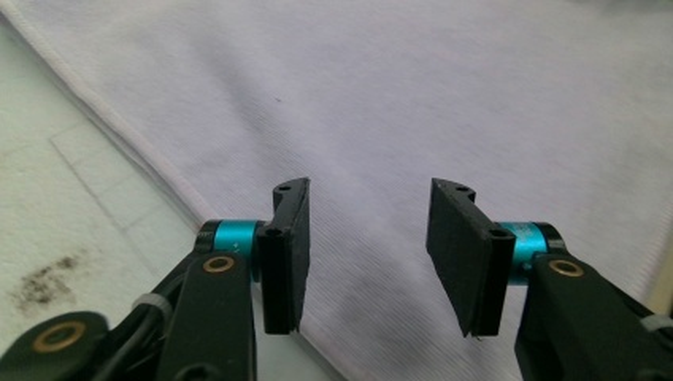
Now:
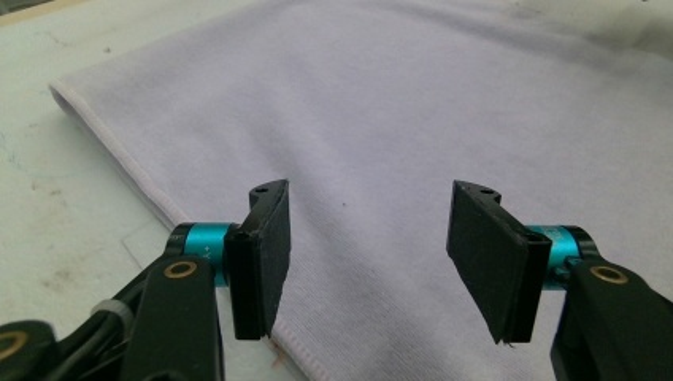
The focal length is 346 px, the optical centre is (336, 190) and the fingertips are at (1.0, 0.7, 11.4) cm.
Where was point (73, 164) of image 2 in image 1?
[2, 69]
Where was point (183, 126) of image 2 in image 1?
[123, 36]
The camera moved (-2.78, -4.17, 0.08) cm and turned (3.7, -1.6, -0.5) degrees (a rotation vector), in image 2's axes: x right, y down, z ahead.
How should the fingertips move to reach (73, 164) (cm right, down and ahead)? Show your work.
In image 1: (2, 69)
Lens distortion: small
Without the rotation = (2, 69) rotated by (-3.7, 1.6, 0.5) degrees = (27, 94)
Parallax in y = 94 - 164 = -70 px
Pixels from centre = 94 - 190 = -96 px
Depth = (focal length · move down - pixels from centre · move ahead) / parallax = (346 · (-4.17) - (-96) · 0.08) / (-70) = (-1442.82 - (-7.68)) / (-70) = -1435.14 / (-70) = 20.5 cm
Right of the camera ≈ -15.8 cm
Down from the camera ≈ -1.6 cm
Offset = (right, down, depth) - fingertips = (-15.8, -1.6, 20.5) - (1.0, 0.7, 11.4) = (-16.8, -2.3, 9.1) cm
Is that point where the fingertips would close? no
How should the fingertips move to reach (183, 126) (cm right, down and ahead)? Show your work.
In image 1: (123, 36)
Lens distortion: small
Without the rotation = (123, 36) rotated by (-3.7, 1.6, 0.5) degrees = (143, 63)
Parallax in y = 63 - 126 = -63 px
Pixels from centre = 63 - 190 = -127 px
Depth = (focal length · move down - pixels from centre · move ahead) / parallax = (346 · (-4.17) - (-127) · 0.08) / (-63) = (-1442.82 - (-10.16)) / (-63) = -1432.66 / (-63) = 22.7 cm
Right of the camera = (x - centre x) · depth / focal length = (183 - 336) · 22.7 / 346 = -10.0 cm
Down from the camera = (y - centre y) · depth / focal length = (126 - 190) · 22.7 / 346 = -4.2 cm
Offset = (right, down, depth) - fingertips = (-10.0, -4.2, 22.7) - (1.0, 0.7, 11.4) = (-11.0, -4.9, 11.3) cm
Is that point where the fingertips would close? no
